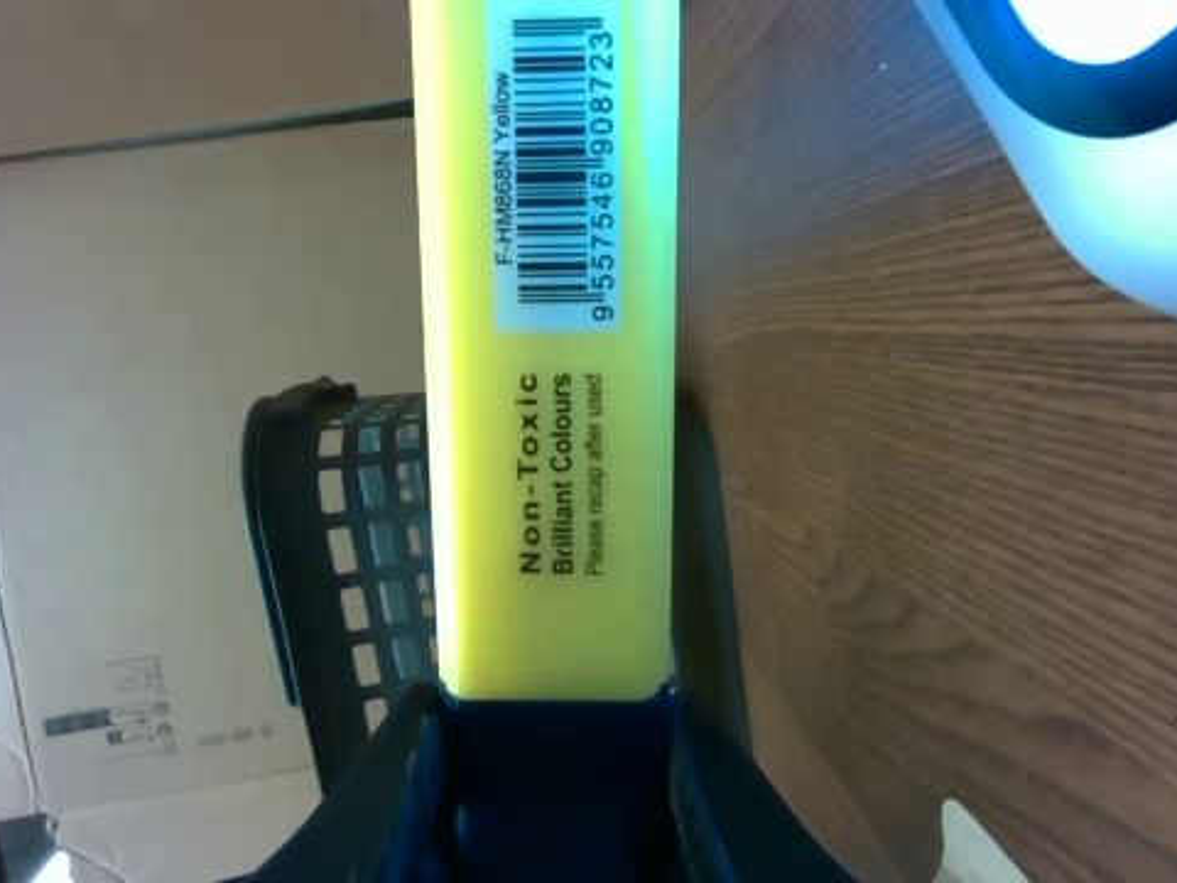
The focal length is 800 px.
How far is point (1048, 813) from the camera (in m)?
0.207
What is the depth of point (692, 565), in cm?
52.3
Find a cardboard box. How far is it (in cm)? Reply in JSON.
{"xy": [62, 307], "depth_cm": 77.6}
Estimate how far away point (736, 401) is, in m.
0.443
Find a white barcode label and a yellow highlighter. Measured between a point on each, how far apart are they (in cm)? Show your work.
White barcode label: at (535, 172), depth ≈ 7.4 cm
Yellow highlighter: at (545, 74), depth ≈ 7.2 cm
Difference in the image plane ≈ 0.9 cm
Depth difference = 7.4 - 7.2 = 0.2 cm
Straight-line distance = √(difference in the image plane² + depth difference²) = √(0.9² + 0.2²) = 0.9 cm
